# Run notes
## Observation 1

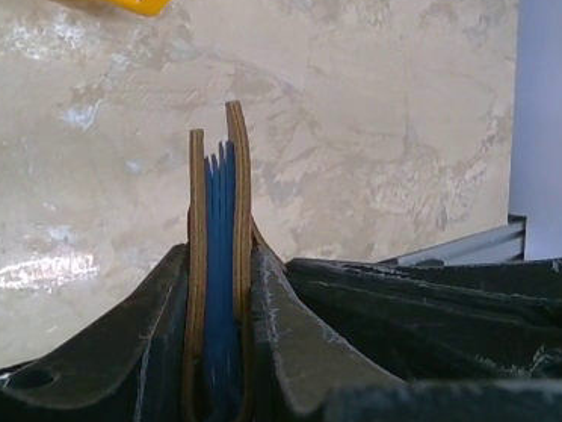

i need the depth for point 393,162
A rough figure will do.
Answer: 561 mm
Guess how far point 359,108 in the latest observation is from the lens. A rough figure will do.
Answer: 513 mm
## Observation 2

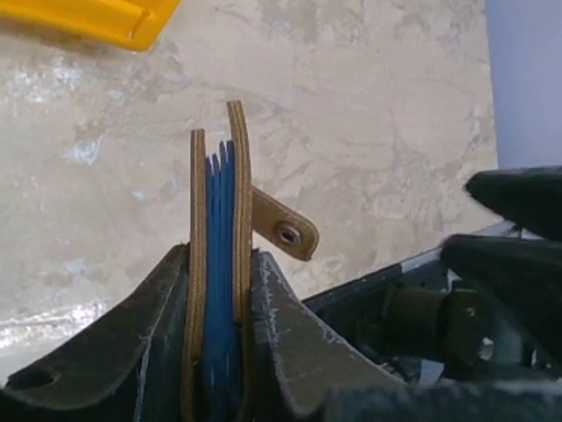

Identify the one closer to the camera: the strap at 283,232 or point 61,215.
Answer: The strap at 283,232
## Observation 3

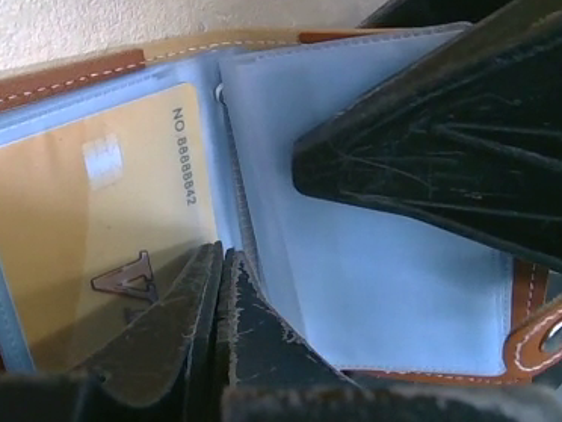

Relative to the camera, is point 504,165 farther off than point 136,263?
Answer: No
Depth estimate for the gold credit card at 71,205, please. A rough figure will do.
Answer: 119 mm
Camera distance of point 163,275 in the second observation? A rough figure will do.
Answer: 121 mm
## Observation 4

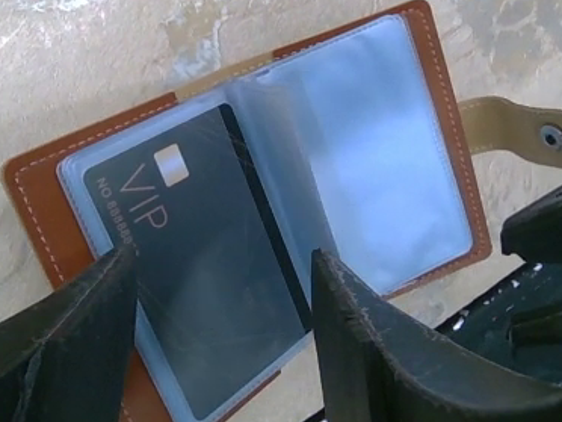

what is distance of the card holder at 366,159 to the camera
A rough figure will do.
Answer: 212 mm
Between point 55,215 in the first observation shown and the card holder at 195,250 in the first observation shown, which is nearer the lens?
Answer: The card holder at 195,250 in the first observation shown
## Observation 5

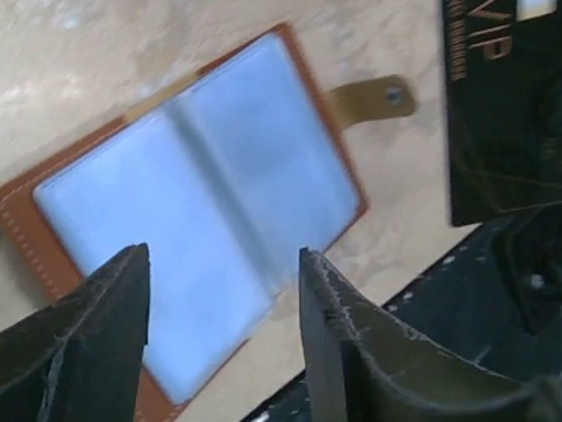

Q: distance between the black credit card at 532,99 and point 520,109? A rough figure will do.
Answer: 4 mm
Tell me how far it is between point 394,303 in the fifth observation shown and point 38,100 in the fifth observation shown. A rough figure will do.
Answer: 206 mm
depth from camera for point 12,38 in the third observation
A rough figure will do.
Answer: 111 mm
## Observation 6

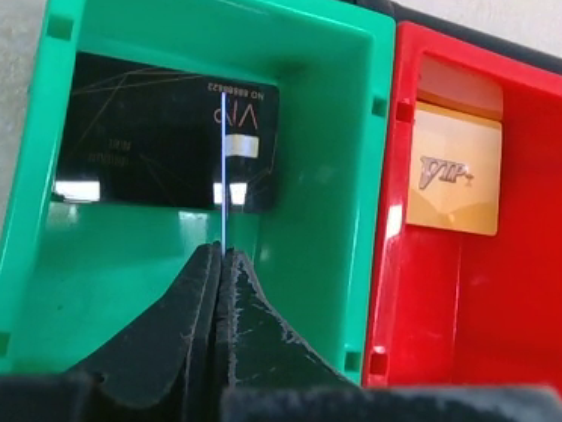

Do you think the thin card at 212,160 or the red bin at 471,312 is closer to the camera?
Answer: The thin card
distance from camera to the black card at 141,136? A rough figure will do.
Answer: 221 mm
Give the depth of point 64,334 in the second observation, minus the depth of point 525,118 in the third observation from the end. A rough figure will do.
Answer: 154 mm
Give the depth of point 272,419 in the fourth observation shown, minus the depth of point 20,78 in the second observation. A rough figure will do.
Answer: -97 mm
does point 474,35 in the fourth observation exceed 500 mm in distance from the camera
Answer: No
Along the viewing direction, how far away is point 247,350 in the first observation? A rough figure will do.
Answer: 112 mm
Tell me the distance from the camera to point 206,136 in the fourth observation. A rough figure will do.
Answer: 178 mm
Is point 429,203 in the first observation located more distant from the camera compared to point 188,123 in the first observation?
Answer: Yes
